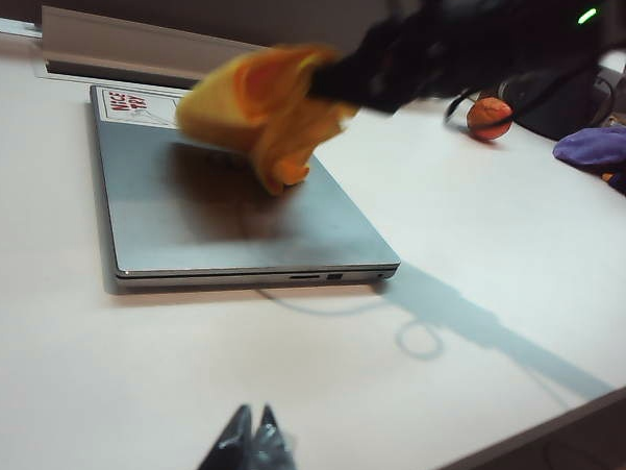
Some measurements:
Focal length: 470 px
For the fingers to line up with the laptop, the hand should shift 76 millimeters to the left.
The forward distance from the fingertips along the approach axis to the laptop is 259 millimeters.
